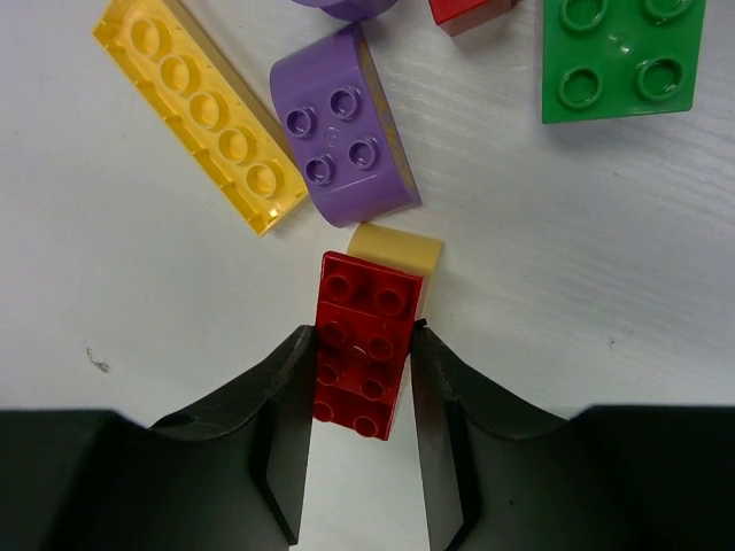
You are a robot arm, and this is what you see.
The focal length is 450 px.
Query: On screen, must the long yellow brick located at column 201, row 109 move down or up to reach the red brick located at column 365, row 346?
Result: down
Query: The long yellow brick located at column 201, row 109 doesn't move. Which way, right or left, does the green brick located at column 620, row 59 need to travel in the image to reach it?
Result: left
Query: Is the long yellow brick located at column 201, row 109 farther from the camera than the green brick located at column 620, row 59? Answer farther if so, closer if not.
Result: farther
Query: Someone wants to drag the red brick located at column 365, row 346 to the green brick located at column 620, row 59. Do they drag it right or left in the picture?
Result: right
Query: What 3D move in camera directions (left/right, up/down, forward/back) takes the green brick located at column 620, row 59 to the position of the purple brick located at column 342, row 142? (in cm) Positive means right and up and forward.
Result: (-6.3, -0.6, 4.3)
